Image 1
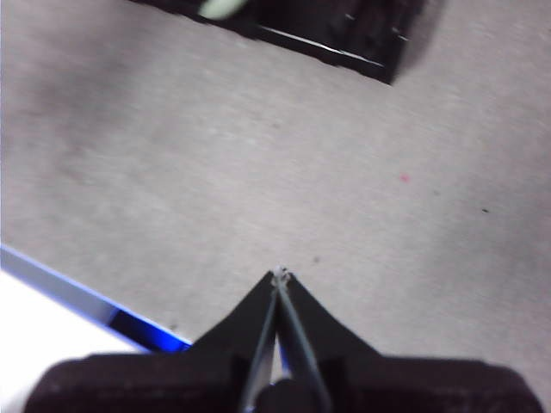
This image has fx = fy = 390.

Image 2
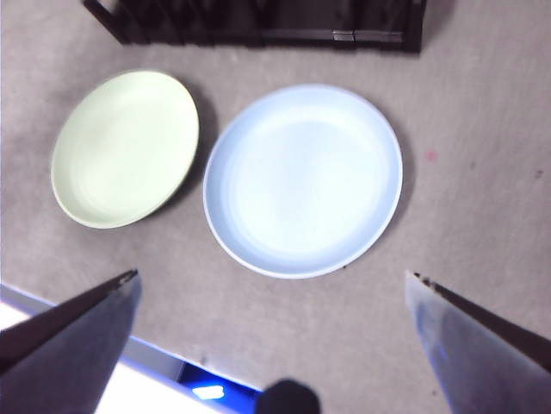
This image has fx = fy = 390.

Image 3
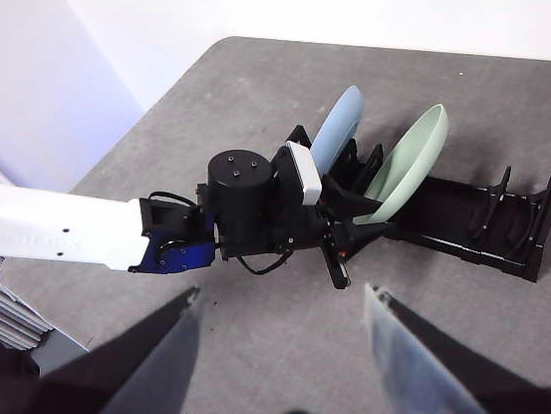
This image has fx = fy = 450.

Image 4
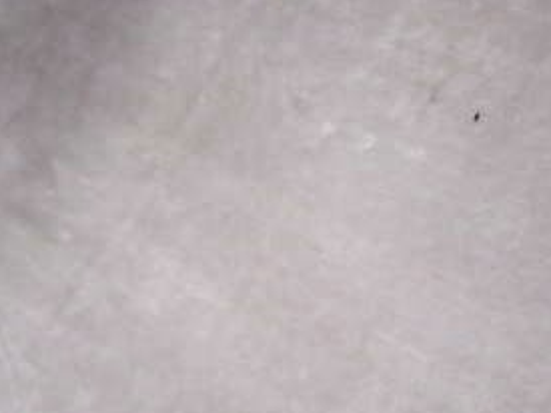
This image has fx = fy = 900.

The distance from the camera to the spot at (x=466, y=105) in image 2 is 373 mm.
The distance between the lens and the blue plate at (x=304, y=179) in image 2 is 400 mm.
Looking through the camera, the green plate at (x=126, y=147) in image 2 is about 484 mm away.
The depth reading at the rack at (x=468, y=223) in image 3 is 610 mm.
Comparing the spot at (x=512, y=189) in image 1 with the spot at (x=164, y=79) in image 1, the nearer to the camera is the spot at (x=512, y=189) in image 1.
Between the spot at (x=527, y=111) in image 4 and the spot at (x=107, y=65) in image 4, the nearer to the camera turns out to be the spot at (x=527, y=111) in image 4.
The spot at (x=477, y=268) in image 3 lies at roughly 577 mm from the camera.
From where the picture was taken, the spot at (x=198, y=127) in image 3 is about 965 mm away.
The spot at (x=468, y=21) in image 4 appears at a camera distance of 483 mm.
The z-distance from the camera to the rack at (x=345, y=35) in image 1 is 462 mm.
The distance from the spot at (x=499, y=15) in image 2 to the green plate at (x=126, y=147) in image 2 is 439 mm.
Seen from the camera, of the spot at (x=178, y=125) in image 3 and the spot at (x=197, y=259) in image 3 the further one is the spot at (x=178, y=125) in image 3.
